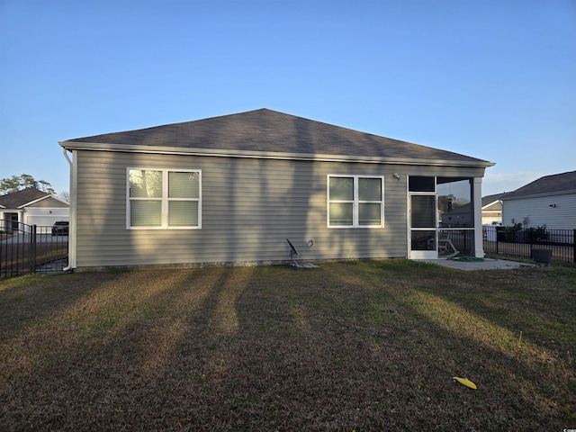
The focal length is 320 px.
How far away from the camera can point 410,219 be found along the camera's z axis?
9828 millimetres

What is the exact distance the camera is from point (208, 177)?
27.9 feet

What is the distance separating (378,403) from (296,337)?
140 centimetres

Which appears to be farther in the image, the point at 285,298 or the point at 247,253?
the point at 247,253

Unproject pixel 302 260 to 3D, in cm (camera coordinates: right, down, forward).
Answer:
(42, 125, 906)

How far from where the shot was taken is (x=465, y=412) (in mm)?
2184

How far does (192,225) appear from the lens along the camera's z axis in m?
8.43

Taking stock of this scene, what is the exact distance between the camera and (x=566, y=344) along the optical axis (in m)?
3.36

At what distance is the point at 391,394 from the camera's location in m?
2.40

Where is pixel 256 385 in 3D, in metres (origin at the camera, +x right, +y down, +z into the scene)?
(-0.25, 1.33, 2.53)

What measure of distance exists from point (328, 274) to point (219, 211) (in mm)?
3299

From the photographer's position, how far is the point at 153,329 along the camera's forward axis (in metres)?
3.82

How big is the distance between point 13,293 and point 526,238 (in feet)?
75.8

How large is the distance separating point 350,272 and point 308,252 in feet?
5.54

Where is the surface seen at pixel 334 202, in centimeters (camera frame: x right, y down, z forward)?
(134, -40, 934)

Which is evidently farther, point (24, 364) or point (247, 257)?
point (247, 257)

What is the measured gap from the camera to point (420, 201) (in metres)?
9.93

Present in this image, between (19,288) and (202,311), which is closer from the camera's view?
(202,311)

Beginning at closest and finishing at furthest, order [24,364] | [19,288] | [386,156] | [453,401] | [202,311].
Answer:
[453,401]
[24,364]
[202,311]
[19,288]
[386,156]

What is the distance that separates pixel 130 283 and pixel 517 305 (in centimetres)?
688

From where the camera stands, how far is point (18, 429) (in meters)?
1.99

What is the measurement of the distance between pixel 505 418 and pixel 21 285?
7.90 m

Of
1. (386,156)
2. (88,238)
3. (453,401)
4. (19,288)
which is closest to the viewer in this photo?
(453,401)
